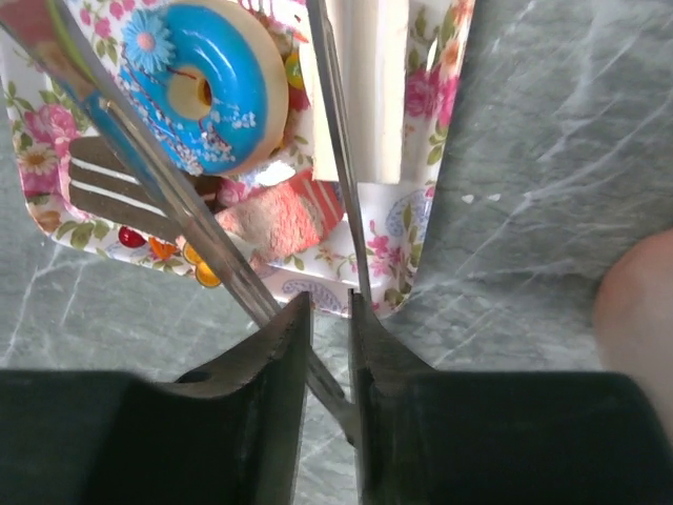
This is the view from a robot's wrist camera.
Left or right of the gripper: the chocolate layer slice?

left

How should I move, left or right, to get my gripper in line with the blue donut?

left

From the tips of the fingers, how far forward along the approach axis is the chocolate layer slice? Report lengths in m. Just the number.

0.062

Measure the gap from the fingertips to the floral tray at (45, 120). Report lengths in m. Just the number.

0.188

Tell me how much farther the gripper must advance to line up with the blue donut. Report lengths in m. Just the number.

0.069

